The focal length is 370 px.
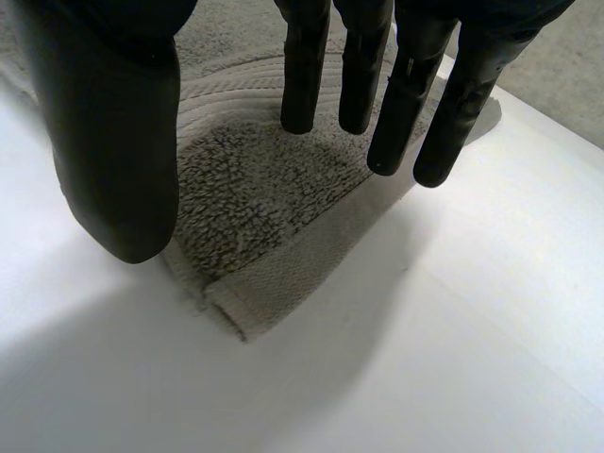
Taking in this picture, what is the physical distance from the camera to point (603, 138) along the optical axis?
0.53 metres

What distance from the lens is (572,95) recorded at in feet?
1.75

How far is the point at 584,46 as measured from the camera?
0.51 metres

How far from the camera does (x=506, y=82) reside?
22.61 inches

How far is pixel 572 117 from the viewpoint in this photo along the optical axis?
54.3 cm

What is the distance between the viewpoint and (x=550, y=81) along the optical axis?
54.3 centimetres

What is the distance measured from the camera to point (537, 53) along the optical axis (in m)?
0.54

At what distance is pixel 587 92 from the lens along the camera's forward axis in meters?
0.52

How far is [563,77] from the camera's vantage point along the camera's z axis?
534 millimetres
